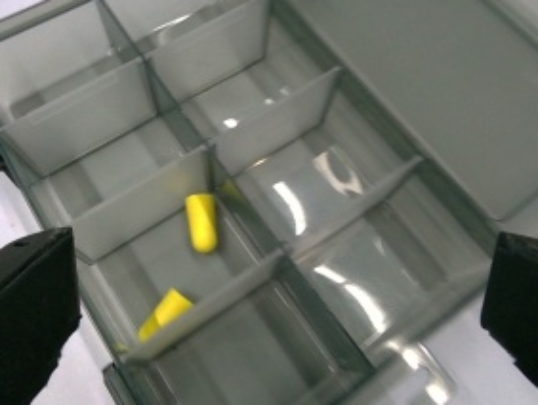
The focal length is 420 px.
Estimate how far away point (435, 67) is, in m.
0.214
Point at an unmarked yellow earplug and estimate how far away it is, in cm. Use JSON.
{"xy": [201, 203], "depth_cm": 17.5}
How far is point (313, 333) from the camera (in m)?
0.169
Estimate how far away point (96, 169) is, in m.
0.194
